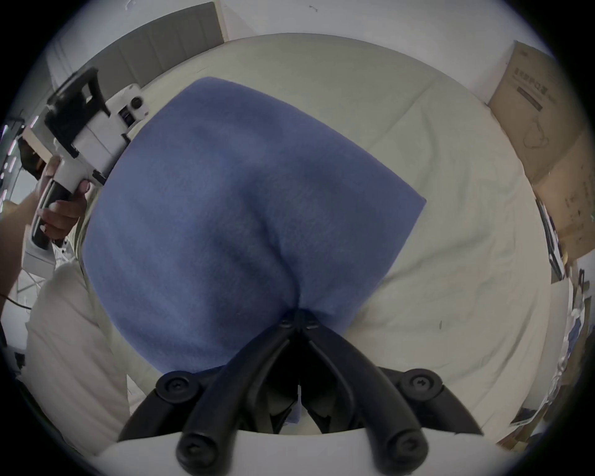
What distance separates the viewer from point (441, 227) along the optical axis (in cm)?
10.8

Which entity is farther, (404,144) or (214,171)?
(404,144)

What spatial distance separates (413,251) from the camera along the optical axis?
106mm

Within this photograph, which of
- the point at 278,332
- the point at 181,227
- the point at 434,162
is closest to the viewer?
the point at 278,332

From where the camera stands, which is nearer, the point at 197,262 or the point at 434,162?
the point at 197,262

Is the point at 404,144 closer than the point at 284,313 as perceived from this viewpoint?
No

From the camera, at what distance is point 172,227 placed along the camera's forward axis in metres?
0.102

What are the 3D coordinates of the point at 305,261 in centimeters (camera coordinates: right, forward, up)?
(0.5, 10.3, -1.4)

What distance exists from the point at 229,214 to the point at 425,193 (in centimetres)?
15.0

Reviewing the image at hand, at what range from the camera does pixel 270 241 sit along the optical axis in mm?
105

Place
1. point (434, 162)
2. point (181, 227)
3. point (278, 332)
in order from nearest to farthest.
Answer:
point (278, 332) → point (181, 227) → point (434, 162)

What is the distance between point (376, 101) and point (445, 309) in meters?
0.235

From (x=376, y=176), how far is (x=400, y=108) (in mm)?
155

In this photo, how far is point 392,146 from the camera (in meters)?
0.134

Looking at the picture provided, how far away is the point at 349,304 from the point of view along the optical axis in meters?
0.103

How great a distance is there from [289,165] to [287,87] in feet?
0.549

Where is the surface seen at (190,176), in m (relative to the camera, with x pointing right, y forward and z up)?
(-0.074, 0.103, 0.043)

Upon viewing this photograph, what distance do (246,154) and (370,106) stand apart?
0.167 metres

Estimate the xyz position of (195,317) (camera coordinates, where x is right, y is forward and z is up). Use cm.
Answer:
(-6.8, 9.7, -5.2)

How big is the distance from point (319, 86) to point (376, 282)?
0.788 feet

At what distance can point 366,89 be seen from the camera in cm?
17.6

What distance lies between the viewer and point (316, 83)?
0.589 ft

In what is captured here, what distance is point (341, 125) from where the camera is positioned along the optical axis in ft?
0.471
